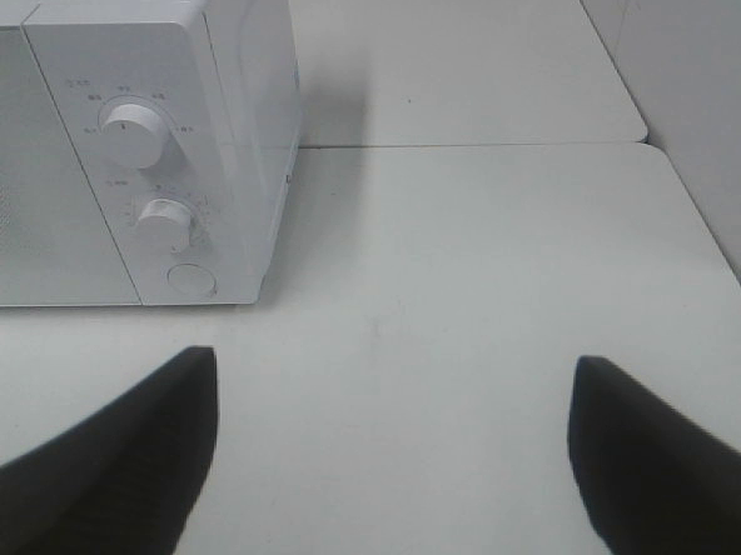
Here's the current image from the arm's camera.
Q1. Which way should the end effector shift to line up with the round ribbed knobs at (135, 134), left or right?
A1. left

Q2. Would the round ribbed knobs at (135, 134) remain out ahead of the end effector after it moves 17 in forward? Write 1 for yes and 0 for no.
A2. 0

